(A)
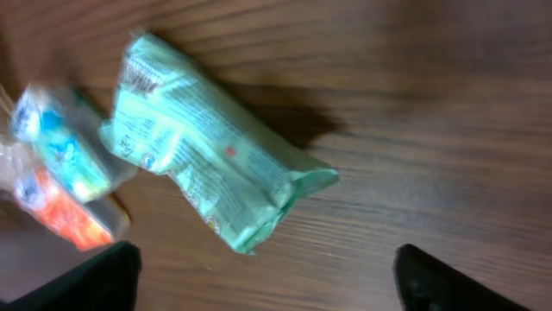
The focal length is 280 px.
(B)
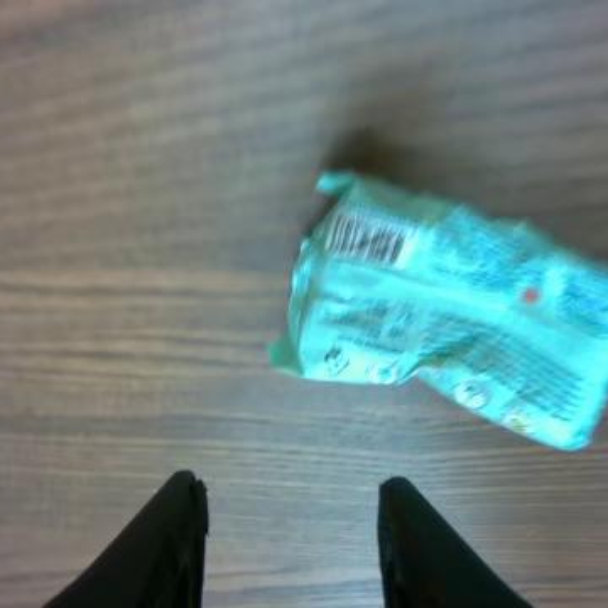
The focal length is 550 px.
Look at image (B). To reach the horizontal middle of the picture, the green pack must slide left.
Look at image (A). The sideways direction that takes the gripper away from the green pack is right.
